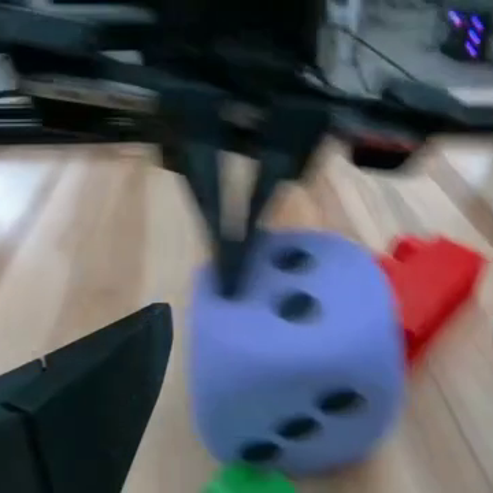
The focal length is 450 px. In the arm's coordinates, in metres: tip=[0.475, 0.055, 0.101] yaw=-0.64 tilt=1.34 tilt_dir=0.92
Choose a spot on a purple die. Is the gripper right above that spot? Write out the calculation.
Purple die: pixel (299, 374)
Spot straight below the gripper: below the picture
Offset right in the picture ≈ -0.009 m
Offset up in the picture ≈ 0.018 m
Picture right, in the arm's axes = (cos(yaw), sin(yaw)) = (cos(-0.64), sin(-0.64)) = (0.802, -0.597)
Picture up, in the arm's axes = (-sin(yaw), cos(yaw)) = (0.597, 0.802)
Move = offset right · picture right + offset up · picture up = -0.009 · (0.802, -0.597) + 0.018 · (0.597, 0.802) = (0.004, 0.020) m
Target = tip + move = (0.475, 0.055) + (0.004, 0.020) = (0.479, 0.075) m
Length of the move = √(0.004² + 0.020²) = 0.02040 m
Lined up (within 0.02 m)? 0.02040 ≥ 0.02, so no
